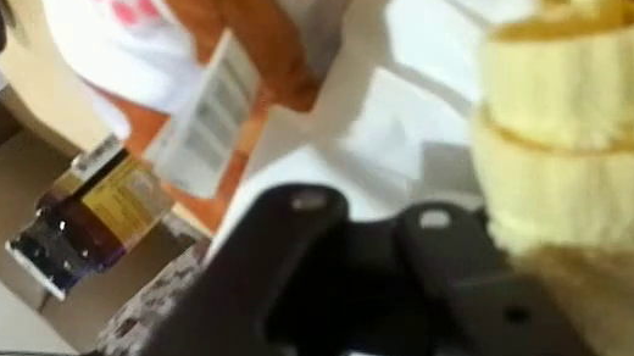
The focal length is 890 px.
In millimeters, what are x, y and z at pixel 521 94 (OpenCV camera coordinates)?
(27, -11, 117)

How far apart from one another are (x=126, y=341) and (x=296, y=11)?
4.751 ft

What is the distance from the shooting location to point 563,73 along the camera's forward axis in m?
0.112

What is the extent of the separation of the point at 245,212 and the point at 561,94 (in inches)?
1.86

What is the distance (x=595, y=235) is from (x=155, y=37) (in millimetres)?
99

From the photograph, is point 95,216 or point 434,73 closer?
point 434,73

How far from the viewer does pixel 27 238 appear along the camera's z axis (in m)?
0.440

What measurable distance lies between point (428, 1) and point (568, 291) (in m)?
0.054

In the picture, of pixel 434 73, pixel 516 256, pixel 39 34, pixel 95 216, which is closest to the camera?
pixel 516 256

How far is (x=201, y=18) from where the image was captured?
6.57 inches

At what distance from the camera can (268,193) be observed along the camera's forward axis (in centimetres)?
13.3

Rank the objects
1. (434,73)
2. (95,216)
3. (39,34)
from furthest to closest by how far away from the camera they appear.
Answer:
1. (39,34)
2. (95,216)
3. (434,73)

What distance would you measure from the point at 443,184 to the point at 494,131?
0.082 feet

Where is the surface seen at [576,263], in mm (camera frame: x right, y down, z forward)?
(34, 11, 116)

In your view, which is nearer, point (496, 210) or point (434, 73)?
point (496, 210)

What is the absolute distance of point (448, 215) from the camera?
0.413 feet

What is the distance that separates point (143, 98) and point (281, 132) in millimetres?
41

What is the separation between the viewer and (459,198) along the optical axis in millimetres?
145

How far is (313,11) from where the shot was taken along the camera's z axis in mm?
168

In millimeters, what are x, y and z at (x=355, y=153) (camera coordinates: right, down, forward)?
(7, -4, 153)

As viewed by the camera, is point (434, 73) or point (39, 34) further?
point (39, 34)

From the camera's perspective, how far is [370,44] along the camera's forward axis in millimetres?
154

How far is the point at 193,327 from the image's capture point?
106 mm
